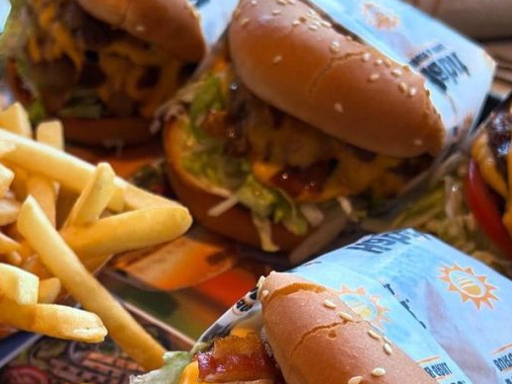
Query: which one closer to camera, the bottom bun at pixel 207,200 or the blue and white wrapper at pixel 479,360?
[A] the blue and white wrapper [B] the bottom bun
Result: [A]
